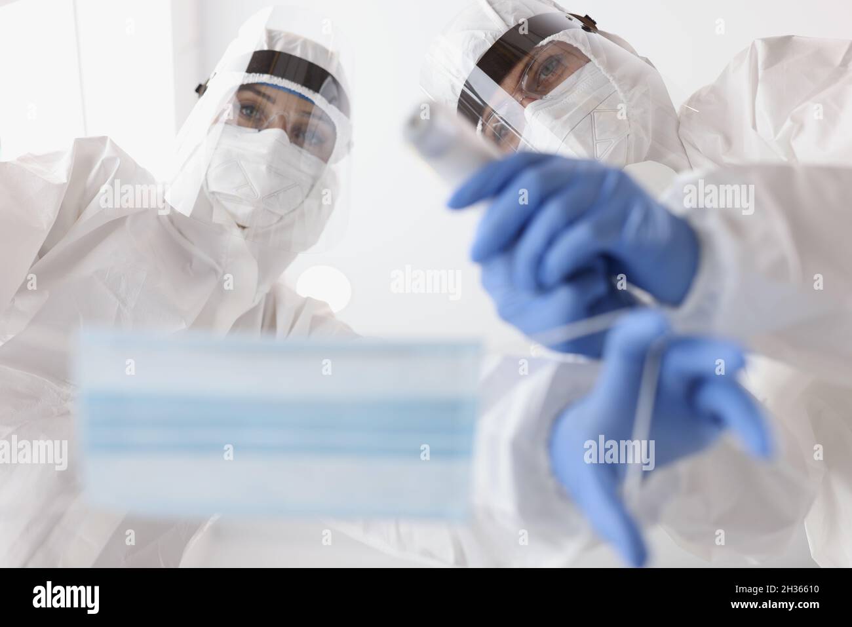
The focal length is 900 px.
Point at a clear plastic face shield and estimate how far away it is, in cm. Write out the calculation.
Pixel: (272, 137)
Opposite edges: (255, 243), (292, 9)
Apparent size = √((292 - 255)² + (243 - 9)²) = 237 px
Physical size ≈ 30.4 cm
Depth = focal length · physical size / apparent size = 900 · 30.4 / 237 = 115.4 cm
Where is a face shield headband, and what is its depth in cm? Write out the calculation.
Pixel: (292, 74)
Opposite edges: (231, 64), (345, 91)
Apparent size = √((345 - 231)² + (91 - 64)²) = 117 px
Physical size ≈ 15.2 cm
Depth = focal length · physical size / apparent size = 900 · 15.2 / 117 = 116.9 cm
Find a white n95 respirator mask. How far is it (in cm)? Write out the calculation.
Pixel: (259, 175)
Opposite edges: (208, 163), (314, 189)
Apparent size = √((314 - 208)² + (189 - 163)²) = 109 px
Physical size ≈ 13.6 cm
Depth = focal length · physical size / apparent size = 900 · 13.6 / 109 = 112.3 cm
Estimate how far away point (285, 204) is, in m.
1.159
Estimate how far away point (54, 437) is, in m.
1.045
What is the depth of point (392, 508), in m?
0.670
